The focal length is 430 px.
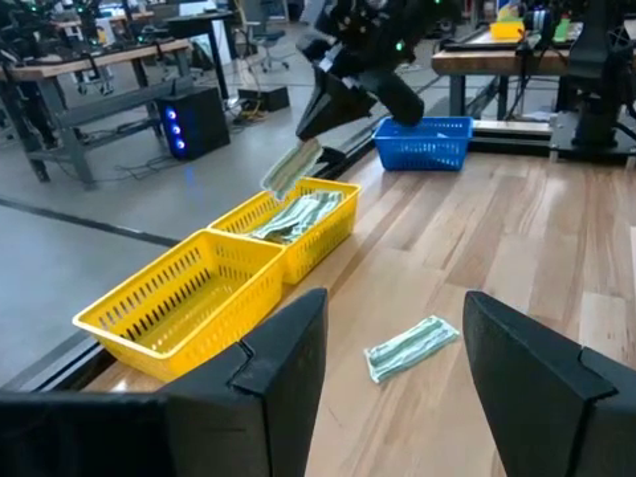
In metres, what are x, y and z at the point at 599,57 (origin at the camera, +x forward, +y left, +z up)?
(0.549, -0.385, 0.248)

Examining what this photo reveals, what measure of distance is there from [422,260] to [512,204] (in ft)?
0.585

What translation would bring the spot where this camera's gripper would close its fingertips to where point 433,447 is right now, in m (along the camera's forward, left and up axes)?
(0.167, -0.055, -0.118)

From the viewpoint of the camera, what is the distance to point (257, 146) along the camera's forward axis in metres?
3.766

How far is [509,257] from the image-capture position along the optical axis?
1.472 feet

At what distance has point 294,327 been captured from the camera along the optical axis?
0.270ft

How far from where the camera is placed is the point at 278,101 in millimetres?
4710

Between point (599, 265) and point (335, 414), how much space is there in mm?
311

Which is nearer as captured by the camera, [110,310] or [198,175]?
[110,310]

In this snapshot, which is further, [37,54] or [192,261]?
[37,54]

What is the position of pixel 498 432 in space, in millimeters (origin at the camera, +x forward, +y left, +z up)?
(83, -37, -39)

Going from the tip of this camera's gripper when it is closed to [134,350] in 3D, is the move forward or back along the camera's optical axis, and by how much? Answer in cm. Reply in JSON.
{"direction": "forward", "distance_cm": 22.1}

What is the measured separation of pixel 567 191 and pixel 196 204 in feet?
8.312

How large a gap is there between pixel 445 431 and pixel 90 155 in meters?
4.312

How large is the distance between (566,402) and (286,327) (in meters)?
0.049

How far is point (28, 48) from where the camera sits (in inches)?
120.72

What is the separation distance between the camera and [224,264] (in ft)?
1.534

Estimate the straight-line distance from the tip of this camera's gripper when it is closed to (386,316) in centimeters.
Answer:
29.7

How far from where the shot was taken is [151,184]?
3250mm

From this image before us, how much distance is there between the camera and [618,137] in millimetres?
633

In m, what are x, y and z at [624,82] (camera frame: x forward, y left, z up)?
(0.563, -0.432, 0.220)

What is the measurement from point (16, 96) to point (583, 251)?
3873 mm

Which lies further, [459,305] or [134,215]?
[134,215]

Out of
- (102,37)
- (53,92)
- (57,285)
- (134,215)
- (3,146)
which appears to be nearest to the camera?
(57,285)

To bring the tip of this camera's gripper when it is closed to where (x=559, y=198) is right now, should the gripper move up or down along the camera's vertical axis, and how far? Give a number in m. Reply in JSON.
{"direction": "up", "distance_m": 0.075}

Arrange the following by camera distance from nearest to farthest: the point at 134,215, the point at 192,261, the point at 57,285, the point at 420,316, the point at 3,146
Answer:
the point at 420,316, the point at 192,261, the point at 57,285, the point at 134,215, the point at 3,146

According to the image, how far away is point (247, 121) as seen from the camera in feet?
14.744
